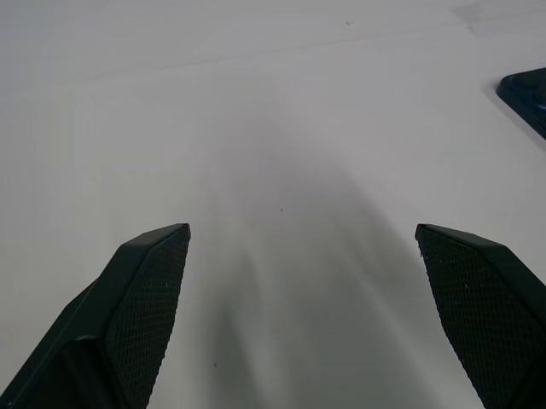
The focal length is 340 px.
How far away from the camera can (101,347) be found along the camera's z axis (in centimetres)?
5.6

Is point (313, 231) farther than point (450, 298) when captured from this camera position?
Yes

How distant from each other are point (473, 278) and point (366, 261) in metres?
0.081

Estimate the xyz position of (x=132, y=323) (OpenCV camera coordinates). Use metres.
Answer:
(-0.027, 0.022, 0.064)

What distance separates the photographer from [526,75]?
22.7 cm

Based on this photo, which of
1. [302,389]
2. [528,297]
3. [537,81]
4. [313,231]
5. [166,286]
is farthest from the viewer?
[537,81]

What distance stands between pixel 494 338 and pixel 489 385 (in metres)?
0.010

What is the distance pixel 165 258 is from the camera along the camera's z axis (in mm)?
83

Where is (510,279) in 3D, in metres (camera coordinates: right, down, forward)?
(0.047, 0.014, 0.065)

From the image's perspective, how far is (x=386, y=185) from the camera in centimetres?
18.0

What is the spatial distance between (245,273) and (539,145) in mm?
194

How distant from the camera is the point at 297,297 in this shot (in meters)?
0.147

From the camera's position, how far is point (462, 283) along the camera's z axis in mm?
79

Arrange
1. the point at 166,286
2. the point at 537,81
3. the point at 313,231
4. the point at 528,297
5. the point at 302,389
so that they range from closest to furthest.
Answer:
the point at 528,297 → the point at 166,286 → the point at 302,389 → the point at 313,231 → the point at 537,81

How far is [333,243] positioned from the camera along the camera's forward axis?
162 millimetres

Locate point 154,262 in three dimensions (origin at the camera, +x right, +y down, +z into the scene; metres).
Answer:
(-0.027, 0.013, 0.075)

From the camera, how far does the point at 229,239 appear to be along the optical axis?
166 millimetres

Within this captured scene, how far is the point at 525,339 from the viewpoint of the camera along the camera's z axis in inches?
2.36

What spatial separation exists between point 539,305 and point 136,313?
75 millimetres

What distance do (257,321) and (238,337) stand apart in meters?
0.010

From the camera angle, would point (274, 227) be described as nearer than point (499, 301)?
No

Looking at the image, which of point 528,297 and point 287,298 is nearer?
point 528,297
